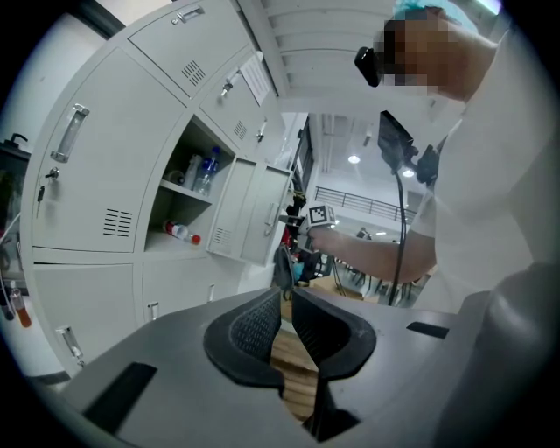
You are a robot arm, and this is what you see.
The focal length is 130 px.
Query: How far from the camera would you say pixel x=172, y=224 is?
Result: approximately 51.4 cm
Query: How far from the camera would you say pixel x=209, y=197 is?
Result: approximately 55.2 cm
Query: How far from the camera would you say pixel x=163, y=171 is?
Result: approximately 27.2 cm
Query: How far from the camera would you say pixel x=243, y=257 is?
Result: approximately 52.1 cm
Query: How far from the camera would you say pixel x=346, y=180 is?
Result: approximately 591.2 cm
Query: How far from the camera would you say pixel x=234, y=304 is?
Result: approximately 7.5 cm
